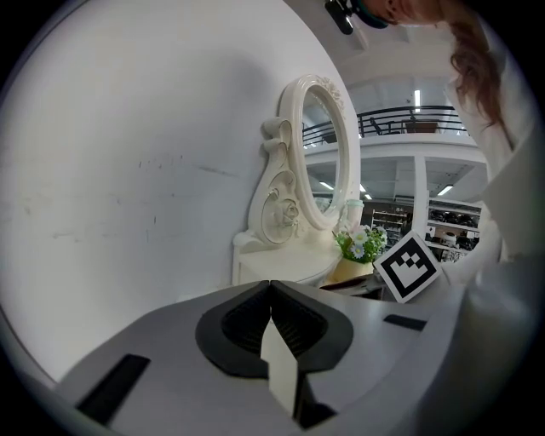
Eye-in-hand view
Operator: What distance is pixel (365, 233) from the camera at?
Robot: 10.3 in.
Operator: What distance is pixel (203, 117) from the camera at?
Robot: 7.6 in.
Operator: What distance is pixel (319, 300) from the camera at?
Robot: 2.7 in.
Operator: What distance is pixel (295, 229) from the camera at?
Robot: 14.0 in.
